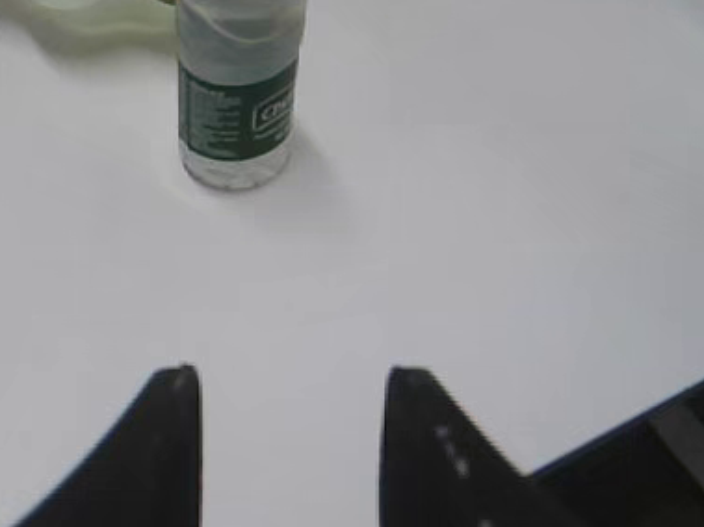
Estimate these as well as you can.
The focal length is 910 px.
Operator: Along the approach axis only, how far from the fingertips to the bottle seen at (x=238, y=58)?
A. 53.4 centimeters
B. 15.5 centimeters
C. 28.7 centimeters
Robot: C
Operator: For alignment with the bottle seen at (x=238, y=58), is a rightward move of the end effector required?
A. No
B. Yes
Robot: A
